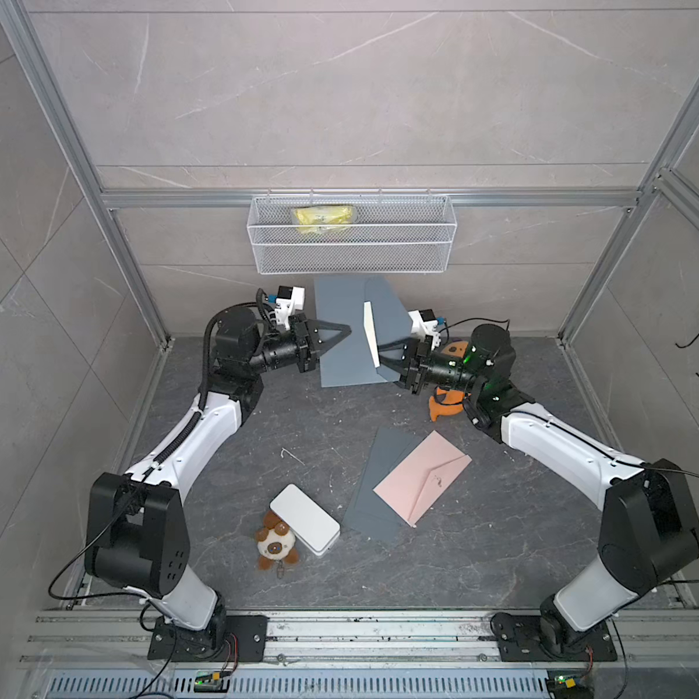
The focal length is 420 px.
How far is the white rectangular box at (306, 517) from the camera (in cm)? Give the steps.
Actual size ~ 16.9 cm
Opposite edges: (276, 487), (336, 547)
Apparent size = sqrt((336 - 276)**2 + (547 - 487)**2) = 85 px
Distance from the camera = focal length * actual size / apparent size = 420 * 16.9 / 85 = 83.5 cm
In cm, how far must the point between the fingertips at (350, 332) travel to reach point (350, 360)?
5.7
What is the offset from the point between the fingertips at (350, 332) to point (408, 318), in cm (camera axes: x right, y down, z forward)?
10.2, -2.5, 1.4
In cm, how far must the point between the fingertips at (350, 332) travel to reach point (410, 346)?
10.9
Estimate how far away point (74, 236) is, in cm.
87.5
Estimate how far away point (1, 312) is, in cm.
69.3
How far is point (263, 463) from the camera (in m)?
0.98
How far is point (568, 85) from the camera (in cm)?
78.9
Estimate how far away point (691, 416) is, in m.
0.85
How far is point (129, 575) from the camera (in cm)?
45.6
